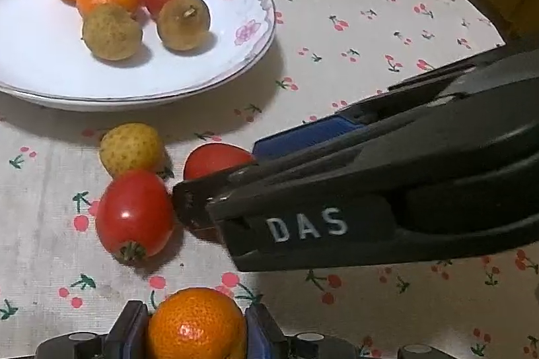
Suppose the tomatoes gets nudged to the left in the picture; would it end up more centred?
no

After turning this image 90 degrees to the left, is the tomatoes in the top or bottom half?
bottom

